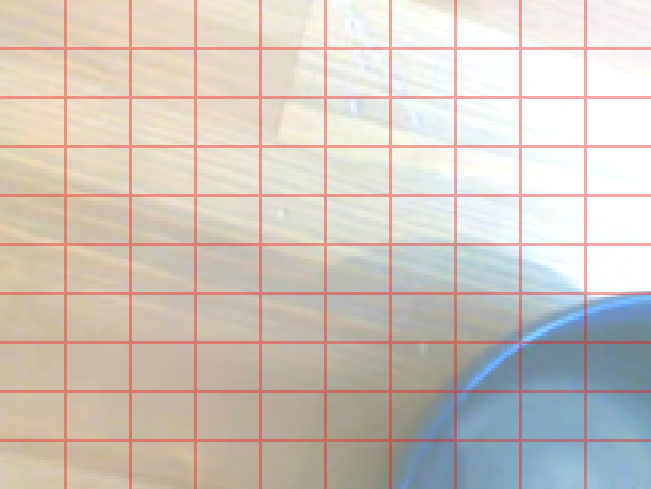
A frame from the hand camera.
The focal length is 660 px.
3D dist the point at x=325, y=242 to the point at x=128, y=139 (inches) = 2.4
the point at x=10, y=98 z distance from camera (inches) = 6.9
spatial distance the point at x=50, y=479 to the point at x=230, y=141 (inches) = 4.0
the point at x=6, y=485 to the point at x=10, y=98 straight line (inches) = 4.0
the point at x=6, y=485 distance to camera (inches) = 6.7
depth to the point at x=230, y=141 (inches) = 7.2
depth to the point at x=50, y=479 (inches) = 6.8
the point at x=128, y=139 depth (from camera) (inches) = 7.1
